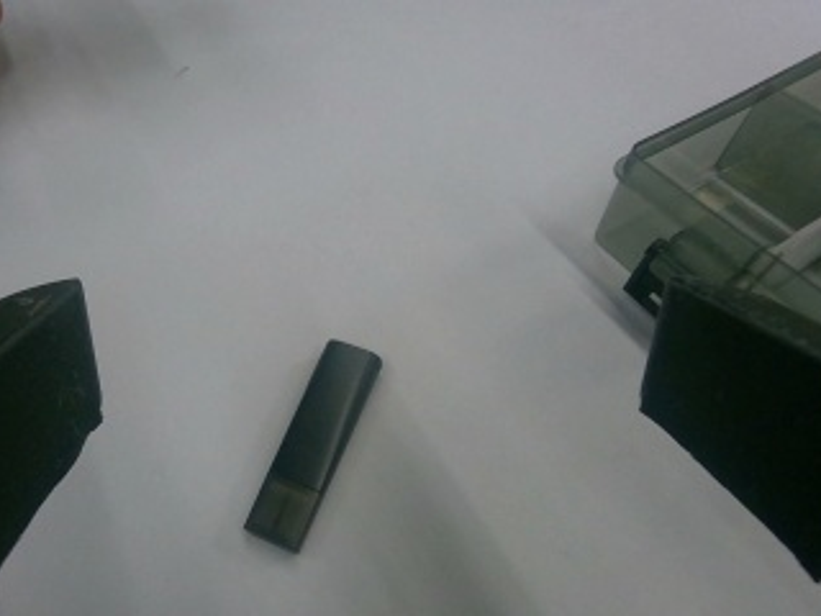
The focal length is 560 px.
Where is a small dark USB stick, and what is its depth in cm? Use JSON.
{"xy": [316, 445], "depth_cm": 15.8}
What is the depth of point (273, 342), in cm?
18.5
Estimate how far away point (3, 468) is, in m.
0.065
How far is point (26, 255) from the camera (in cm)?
21.4
